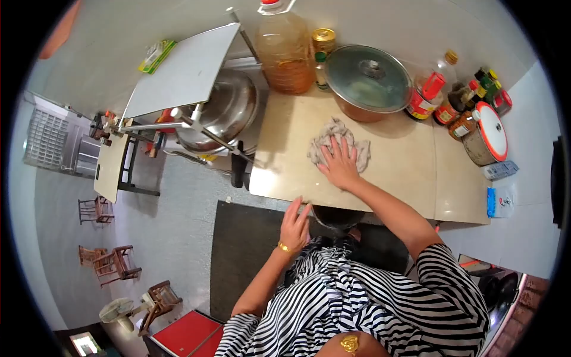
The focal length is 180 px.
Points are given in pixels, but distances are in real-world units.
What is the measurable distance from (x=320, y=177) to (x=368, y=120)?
0.728ft

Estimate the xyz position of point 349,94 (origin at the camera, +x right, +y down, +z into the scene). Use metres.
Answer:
(0.201, -0.284, 0.518)

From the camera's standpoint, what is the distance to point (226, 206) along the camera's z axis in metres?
1.352

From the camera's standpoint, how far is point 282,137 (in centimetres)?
55.5

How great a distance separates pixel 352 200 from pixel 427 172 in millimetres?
265

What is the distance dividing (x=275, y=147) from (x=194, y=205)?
116.9 cm

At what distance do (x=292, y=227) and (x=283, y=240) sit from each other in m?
0.045

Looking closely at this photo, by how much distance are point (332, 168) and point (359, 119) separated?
0.587 feet

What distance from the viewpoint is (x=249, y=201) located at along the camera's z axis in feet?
4.307

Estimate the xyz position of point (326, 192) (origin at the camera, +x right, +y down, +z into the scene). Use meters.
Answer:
(0.109, 0.029, 0.506)

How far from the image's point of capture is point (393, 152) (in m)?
0.467

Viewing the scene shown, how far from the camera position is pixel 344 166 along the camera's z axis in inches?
18.65

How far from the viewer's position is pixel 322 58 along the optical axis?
1.384 feet

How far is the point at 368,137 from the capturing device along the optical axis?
50.4 cm

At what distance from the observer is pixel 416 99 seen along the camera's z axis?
0.394 metres

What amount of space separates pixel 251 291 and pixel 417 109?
68.4cm

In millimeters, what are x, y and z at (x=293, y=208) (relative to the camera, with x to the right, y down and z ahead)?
(15, 68, 458)

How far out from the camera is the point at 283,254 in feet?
1.429
